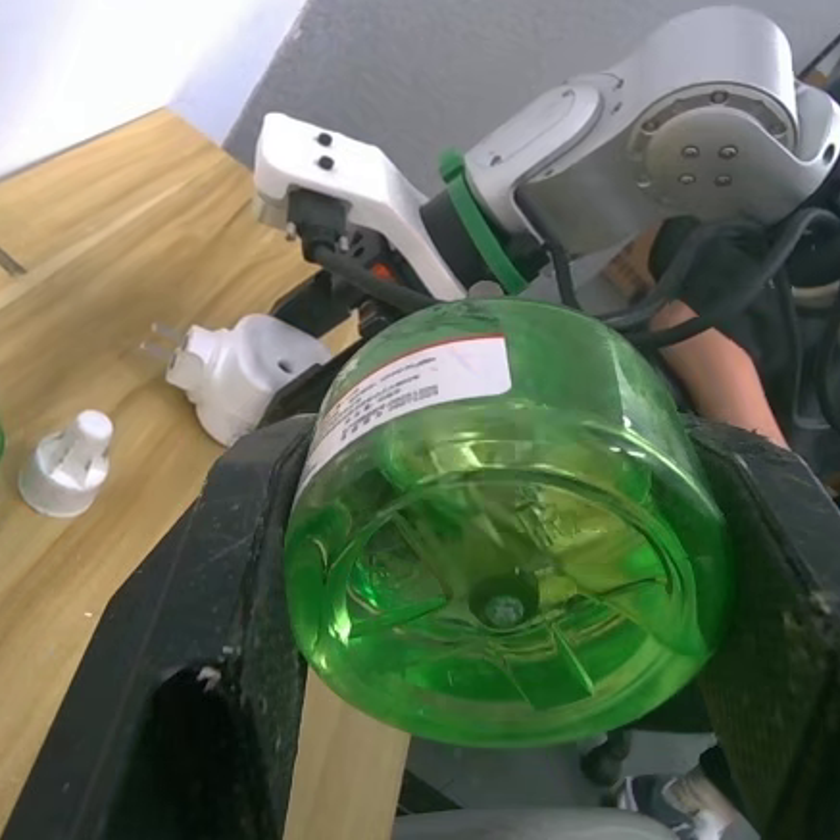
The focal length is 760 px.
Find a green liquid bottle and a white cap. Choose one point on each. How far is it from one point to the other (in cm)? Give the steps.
Green liquid bottle: at (510, 556), depth: about 7.0 cm
White cap: at (62, 479), depth: about 26.4 cm
Gap in the image plane: about 13.5 cm
Depth gap = 26.4 - 7.0 = 19.4 cm
Total distance = sqrt(gap in the image plane^2 + depth gap^2) = sqrt(13.5^2 + 19.4^2) = 23.6 cm
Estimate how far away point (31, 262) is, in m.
0.349
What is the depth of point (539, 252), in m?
0.294
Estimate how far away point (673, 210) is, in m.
0.272
